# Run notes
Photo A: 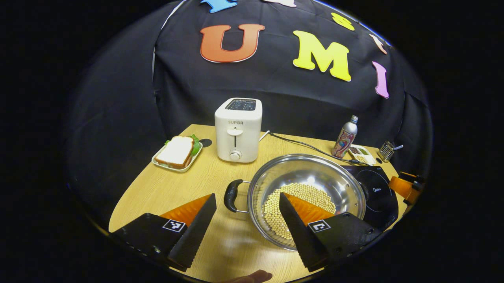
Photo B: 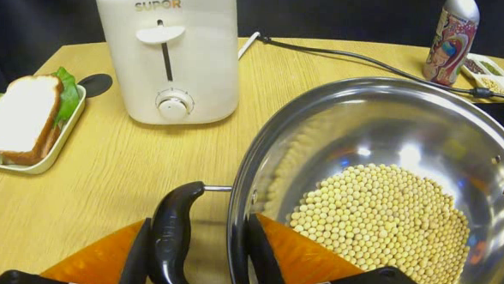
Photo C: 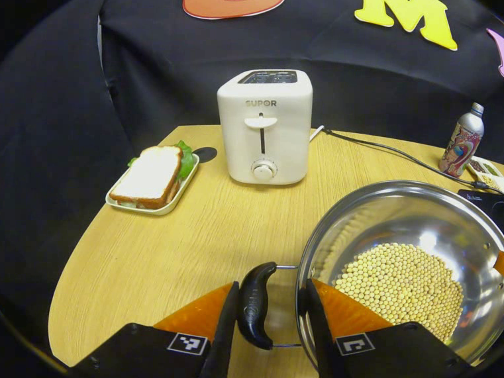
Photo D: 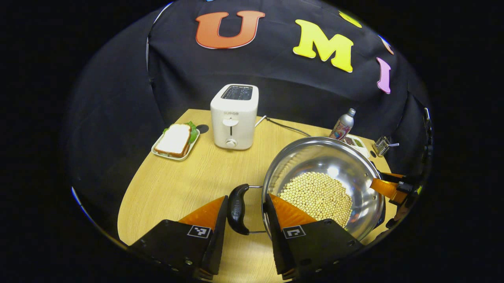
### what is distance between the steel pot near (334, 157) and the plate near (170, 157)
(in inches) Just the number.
17.0

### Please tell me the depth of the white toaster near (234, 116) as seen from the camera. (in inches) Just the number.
11.5

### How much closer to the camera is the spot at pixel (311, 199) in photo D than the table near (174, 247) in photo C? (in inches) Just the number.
1.8

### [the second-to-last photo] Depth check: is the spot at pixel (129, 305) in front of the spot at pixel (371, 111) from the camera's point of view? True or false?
True

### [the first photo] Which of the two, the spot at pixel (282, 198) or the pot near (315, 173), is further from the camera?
pot near (315, 173)

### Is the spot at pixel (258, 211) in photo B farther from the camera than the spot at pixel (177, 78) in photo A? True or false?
False

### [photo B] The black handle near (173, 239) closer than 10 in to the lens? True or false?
True

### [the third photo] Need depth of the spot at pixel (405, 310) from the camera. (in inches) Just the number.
5.4

